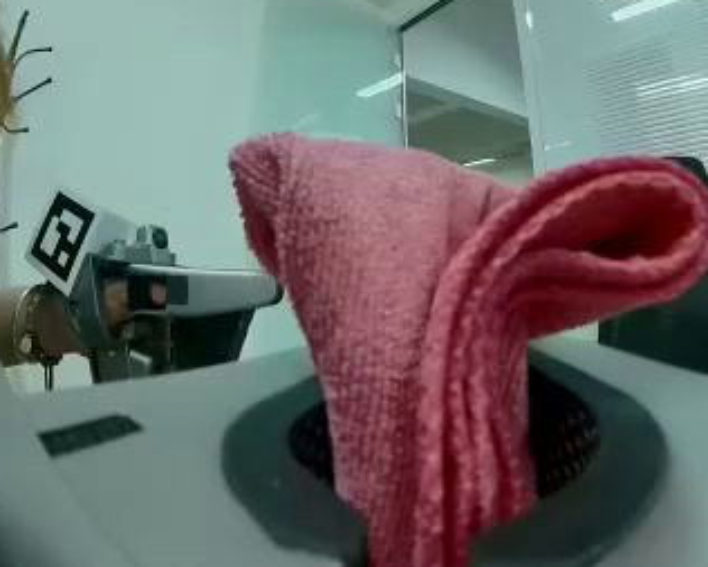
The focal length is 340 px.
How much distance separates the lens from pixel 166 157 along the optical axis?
1.306 metres

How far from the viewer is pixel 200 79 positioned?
1309mm

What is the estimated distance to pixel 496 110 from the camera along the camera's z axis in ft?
4.385

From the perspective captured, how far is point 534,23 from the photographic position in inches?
39.05

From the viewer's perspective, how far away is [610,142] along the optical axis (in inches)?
34.69

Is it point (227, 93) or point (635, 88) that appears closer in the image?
point (635, 88)

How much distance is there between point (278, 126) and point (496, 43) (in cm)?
113.9

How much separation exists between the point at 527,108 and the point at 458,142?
492mm

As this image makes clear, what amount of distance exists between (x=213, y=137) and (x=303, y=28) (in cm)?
78.1

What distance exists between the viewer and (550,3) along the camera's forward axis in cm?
90.2

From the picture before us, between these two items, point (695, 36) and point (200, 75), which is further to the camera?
point (200, 75)

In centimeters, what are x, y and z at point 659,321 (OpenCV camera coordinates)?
(85.5, 18.5, 76.7)

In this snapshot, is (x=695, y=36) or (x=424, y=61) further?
(x=424, y=61)

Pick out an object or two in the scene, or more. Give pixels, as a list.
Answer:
- pink cloth (458, 359)

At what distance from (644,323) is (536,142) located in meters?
0.791

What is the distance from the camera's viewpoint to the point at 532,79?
3.483ft

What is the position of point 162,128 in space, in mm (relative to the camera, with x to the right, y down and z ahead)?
(-817, -558, 1282)

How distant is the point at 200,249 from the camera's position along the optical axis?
140.7 cm
